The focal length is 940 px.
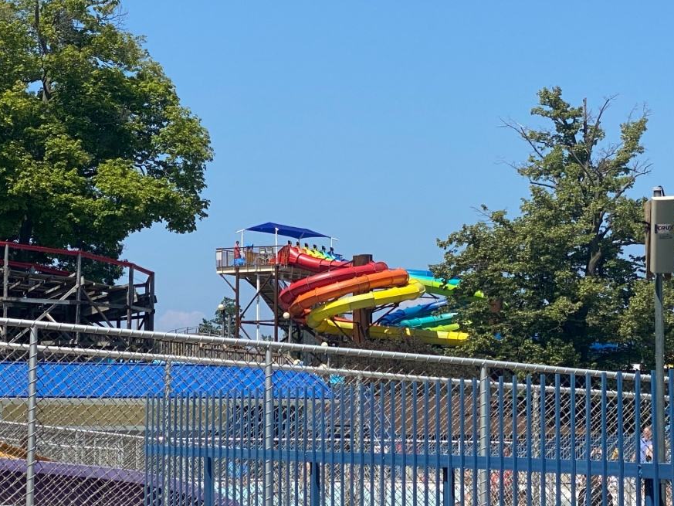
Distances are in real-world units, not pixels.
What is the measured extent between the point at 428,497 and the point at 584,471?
1.32 m

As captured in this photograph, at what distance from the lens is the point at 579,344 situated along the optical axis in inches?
1266

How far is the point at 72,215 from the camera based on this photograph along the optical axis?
2959 centimetres

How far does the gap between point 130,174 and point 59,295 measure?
223 inches

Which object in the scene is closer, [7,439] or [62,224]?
[7,439]

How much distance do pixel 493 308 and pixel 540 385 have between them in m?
27.8

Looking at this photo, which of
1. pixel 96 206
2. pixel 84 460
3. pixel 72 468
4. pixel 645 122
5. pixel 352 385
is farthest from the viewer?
pixel 645 122

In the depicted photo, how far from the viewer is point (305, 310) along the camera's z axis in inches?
1586

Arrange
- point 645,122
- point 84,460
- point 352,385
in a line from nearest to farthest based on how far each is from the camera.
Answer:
1. point 352,385
2. point 84,460
3. point 645,122

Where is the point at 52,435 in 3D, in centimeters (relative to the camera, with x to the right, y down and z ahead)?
(-338, 216, 1117)

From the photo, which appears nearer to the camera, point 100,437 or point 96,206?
point 100,437

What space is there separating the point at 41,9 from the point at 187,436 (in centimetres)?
2911

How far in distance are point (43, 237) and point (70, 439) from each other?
21040 mm

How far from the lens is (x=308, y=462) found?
6.11 meters

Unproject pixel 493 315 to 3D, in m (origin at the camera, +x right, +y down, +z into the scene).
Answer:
(5.51, 2.20, 33.03)

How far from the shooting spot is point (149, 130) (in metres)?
33.4

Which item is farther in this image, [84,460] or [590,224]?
[590,224]

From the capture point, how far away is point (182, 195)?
32502 mm

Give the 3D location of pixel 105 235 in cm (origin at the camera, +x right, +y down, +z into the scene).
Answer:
(-755, -58, 3064)

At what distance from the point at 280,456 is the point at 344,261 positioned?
39.1 meters

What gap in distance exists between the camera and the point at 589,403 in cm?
488

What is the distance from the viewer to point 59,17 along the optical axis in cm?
3257

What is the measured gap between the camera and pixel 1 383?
30.5 ft
